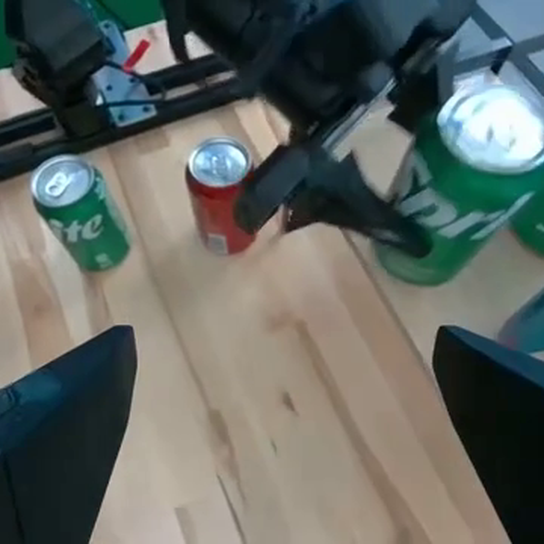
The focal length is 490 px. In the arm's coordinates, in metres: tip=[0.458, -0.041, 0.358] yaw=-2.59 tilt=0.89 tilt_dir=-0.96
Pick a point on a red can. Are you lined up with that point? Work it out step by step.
Red can: at (218, 165)
Spot straight below the gripper: (298, 500)
Gap right in the picture ≈ -0.059 m
Gap up in the picture ≈ 0.253 m
Picture right, in the arm's axes = (cos(yaw), sin(yaw)) = (cos(-2.59), sin(-2.59)) = (-0.852, -0.524)
Picture up, in the arm's axes = (-sin(yaw), cos(yaw)) = (0.524, -0.852)
Move = gap right · picture right + gap up · picture up = -0.059 · (-0.852, -0.524) + 0.253 · (0.524, -0.852) = (0.183, -0.185) m
New position = tip + move = (0.458, -0.041) + (0.183, -0.185) = (0.641, -0.226) m
Distance to move = √(0.183² + (-0.185)²) = 0.260 m
Lined up (within 0.02 m)? 0.260 ≥ 0.02, so no
